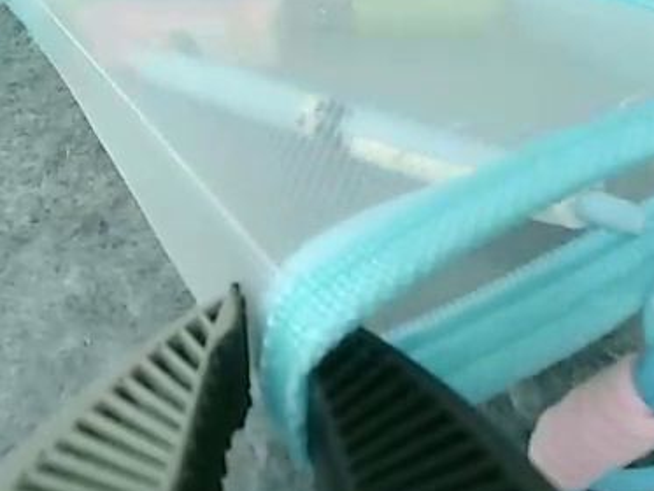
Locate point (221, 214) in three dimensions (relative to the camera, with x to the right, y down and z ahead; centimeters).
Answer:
(-2.1, -0.6, 15.7)

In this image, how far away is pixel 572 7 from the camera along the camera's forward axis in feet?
0.71

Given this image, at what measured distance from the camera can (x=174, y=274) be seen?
0.690 feet

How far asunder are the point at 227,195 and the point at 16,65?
12.6cm

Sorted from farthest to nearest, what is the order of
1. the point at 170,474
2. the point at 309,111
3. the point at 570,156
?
the point at 309,111 > the point at 570,156 > the point at 170,474

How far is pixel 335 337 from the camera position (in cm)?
10.9

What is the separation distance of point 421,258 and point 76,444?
5.2 centimetres

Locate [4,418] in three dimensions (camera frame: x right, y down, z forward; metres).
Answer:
(-0.076, 0.041, 0.192)

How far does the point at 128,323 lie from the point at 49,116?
0.249ft

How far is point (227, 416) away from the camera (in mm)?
111

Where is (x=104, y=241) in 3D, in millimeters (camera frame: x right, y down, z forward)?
(-60, -1, 215)

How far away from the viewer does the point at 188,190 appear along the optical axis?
0.17 m

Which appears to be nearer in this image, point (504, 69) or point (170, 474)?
point (170, 474)

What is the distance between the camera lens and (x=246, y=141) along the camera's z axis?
179 millimetres

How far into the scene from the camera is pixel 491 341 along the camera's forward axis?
133mm

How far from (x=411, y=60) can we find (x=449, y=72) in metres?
0.01

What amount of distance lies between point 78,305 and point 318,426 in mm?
121

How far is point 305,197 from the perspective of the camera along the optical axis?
6.31 inches

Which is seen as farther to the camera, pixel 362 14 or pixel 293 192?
pixel 362 14

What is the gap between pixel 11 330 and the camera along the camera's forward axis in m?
0.20

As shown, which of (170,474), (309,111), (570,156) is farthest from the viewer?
(309,111)

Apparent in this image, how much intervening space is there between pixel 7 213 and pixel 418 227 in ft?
0.48
